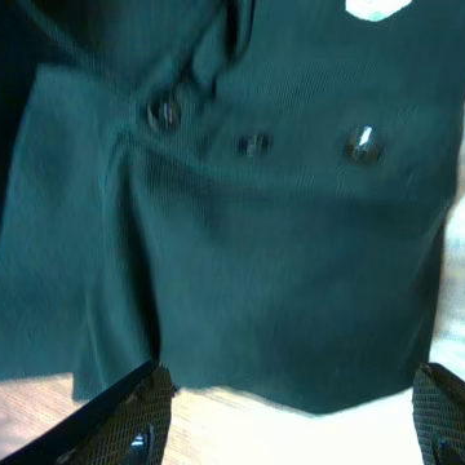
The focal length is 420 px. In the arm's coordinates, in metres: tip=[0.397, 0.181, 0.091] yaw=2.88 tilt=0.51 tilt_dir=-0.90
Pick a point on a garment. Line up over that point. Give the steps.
Garment: pixel (189, 178)
Spot straight below the gripper: (376, 291)
Offset right in the picture ≈ -0.093 m
Offset up in the picture ≈ 0.045 m
Picture right, in the arm's axes = (cos(yaw), sin(yaw)) = (cos(2.88), sin(2.88)) = (-0.966, 0.259)
Picture up, in the arm's axes = (-sin(yaw), cos(yaw)) = (-0.259, -0.966)
Move = offset right × picture right + offset up × picture up = -0.093 × (-0.966, 0.259) + 0.045 × (-0.259, -0.966) = (0.078, -0.068) m
Target = tip + move = (0.397, 0.181) + (0.078, -0.068) = (0.475, 0.113) m
Length of the move = √(0.078² + (-0.068)²) = 0.103 m
Lined up before the move (within 0.02 m)? 0.103 ≥ 0.02, so no
